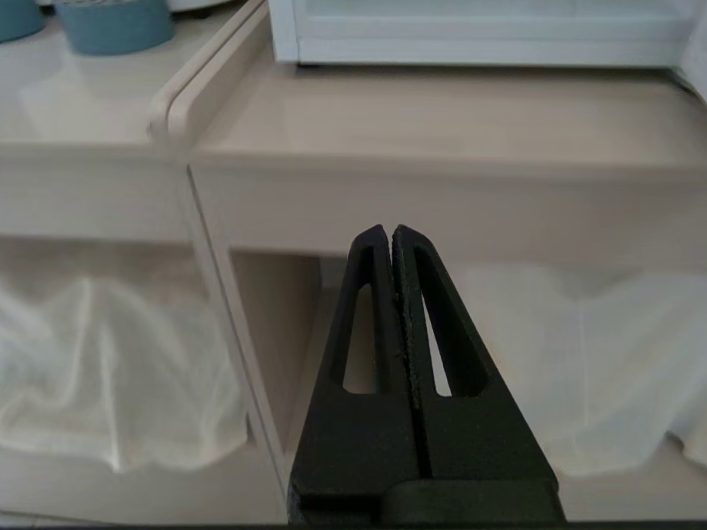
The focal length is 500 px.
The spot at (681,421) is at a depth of 660 millimetres.
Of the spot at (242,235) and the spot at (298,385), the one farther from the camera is the spot at (298,385).
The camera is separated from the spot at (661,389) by 614 millimetres.
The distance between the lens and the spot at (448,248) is 416 millimetres.
